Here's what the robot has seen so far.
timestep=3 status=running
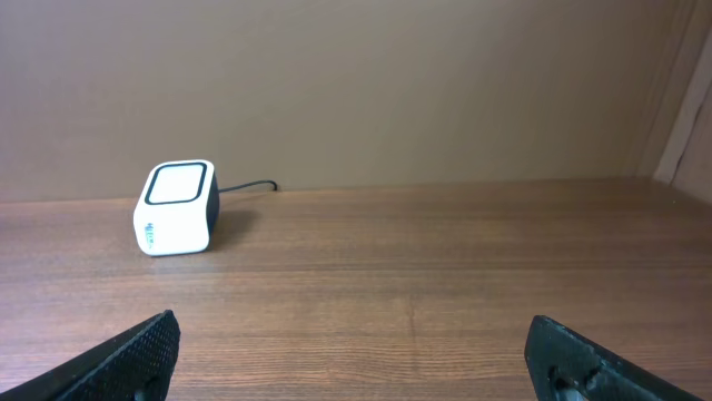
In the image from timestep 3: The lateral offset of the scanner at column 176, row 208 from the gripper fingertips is 8.8 inches left.
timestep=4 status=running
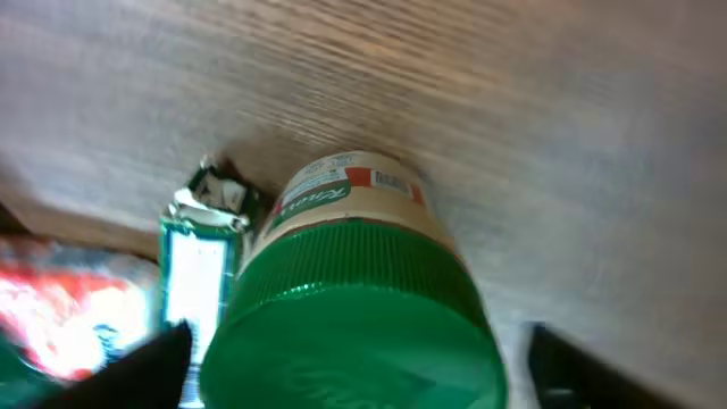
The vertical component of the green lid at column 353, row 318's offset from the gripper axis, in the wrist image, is 0.9 inches up.
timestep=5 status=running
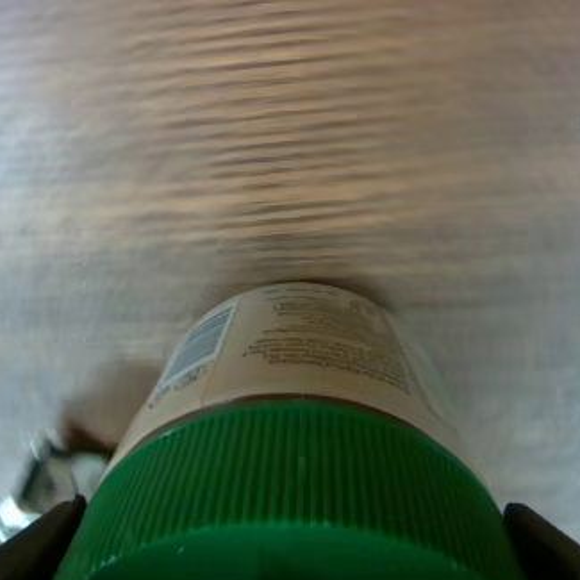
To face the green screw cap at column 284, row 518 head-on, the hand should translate 0.0 inches left and 1.2 inches up.
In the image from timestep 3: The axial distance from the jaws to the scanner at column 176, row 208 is 13.0 inches.
